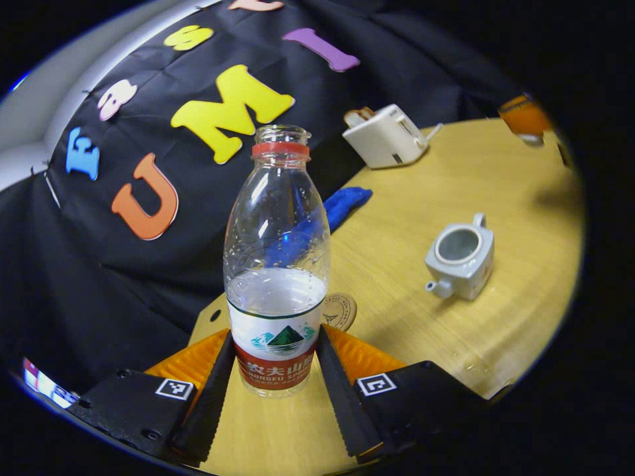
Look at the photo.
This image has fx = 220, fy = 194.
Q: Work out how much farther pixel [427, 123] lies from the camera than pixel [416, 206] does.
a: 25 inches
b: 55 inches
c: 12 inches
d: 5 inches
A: c
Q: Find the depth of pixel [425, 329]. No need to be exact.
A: 6 inches
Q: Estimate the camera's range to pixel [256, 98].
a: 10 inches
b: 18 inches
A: b
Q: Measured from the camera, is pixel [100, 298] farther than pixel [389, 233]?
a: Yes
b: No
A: a
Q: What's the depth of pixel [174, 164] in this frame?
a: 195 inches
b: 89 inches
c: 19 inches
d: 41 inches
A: c
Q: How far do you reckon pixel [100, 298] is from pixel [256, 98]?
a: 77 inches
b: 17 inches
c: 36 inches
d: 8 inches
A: c
